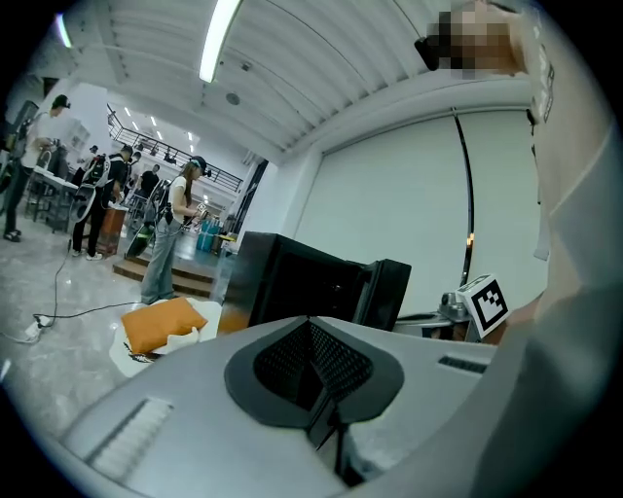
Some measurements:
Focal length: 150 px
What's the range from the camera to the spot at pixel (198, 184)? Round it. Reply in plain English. The estimated depth of the spot at pixel (198, 184) from the camera is 545 cm.
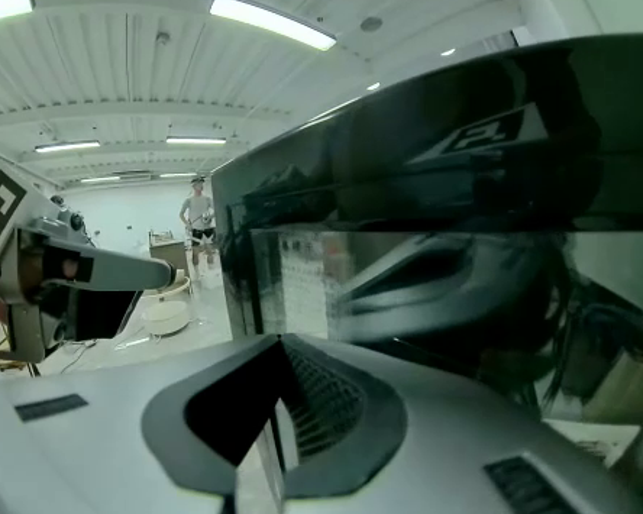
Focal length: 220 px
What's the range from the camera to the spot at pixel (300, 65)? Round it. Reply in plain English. The estimated depth of the spot at pixel (300, 65) from the camera is 216 cm.
